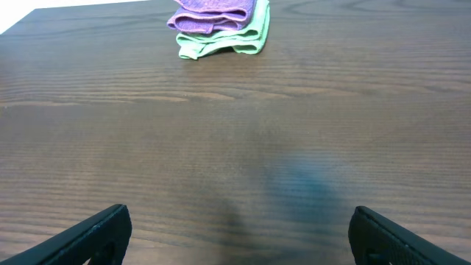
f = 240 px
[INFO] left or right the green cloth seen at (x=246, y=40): right
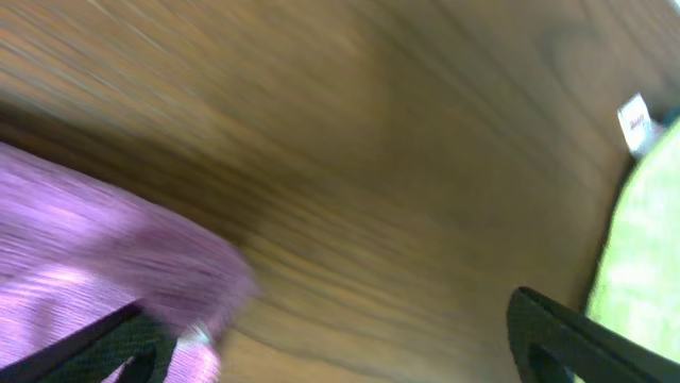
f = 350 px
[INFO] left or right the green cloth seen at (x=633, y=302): right
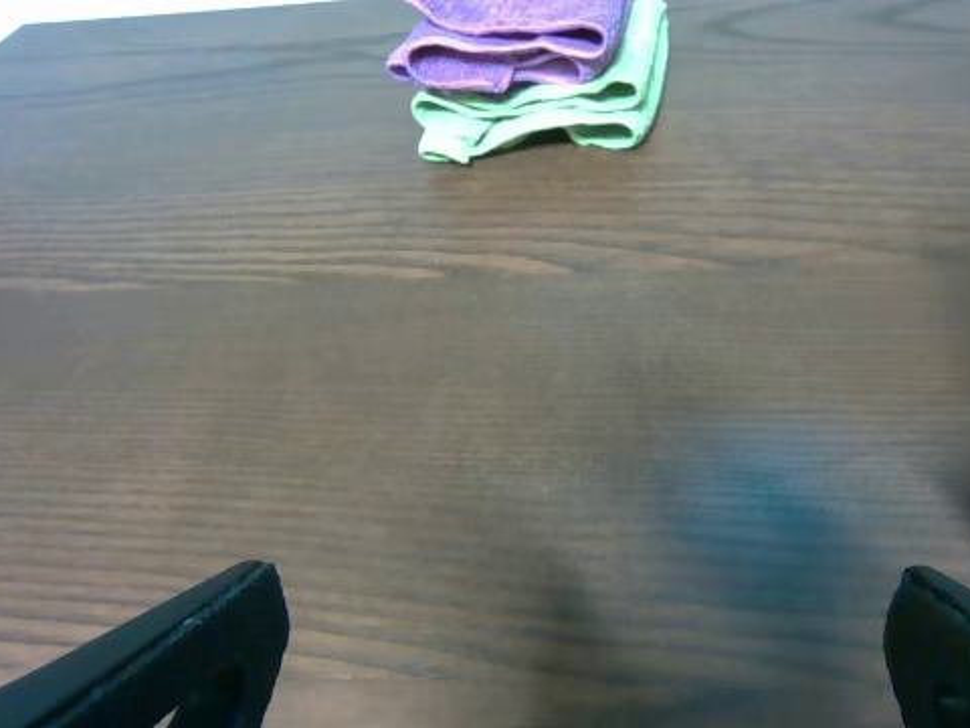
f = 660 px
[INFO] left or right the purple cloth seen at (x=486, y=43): left
